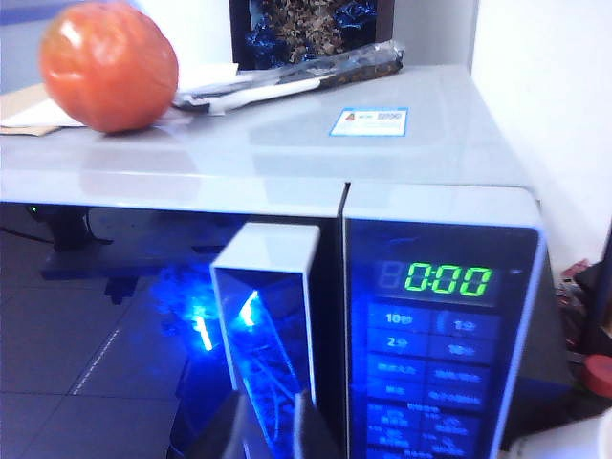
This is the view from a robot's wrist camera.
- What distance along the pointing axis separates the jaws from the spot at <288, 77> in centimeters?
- 32.4 cm or so.
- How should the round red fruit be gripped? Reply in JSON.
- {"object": "round red fruit", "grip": "around the sides", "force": "gentle", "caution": "it may bruise or roll"}
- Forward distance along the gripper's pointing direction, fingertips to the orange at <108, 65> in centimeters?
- 18.9 cm.
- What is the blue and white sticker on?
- the top of the microwave
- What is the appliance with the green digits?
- a microwave
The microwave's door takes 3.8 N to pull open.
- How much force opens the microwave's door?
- 3.8 N
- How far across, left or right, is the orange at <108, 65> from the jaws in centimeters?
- Should be 10.7 cm to the left.
